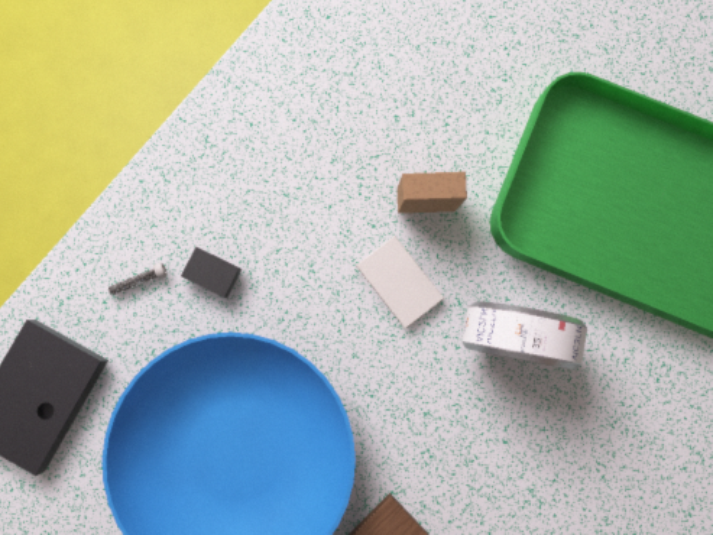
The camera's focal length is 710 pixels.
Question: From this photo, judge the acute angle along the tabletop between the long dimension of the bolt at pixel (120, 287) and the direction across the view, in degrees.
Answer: 23°

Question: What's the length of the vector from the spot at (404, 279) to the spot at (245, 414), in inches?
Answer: 6.3 inches

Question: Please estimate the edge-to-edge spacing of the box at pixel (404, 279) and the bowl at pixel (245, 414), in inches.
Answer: 3.0 inches

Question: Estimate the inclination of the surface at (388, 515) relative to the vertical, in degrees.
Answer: 89°

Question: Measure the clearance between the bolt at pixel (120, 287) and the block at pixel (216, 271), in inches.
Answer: 0.5 inches

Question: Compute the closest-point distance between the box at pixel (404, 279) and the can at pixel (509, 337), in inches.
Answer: 0.9 inches

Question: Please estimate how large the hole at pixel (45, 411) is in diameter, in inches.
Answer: 0.5 inches

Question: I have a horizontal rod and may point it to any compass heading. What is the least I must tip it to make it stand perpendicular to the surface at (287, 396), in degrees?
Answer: 61°

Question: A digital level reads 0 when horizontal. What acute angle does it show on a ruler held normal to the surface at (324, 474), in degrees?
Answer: 50°

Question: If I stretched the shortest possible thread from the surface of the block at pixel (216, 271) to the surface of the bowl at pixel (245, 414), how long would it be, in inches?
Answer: 1.4 inches

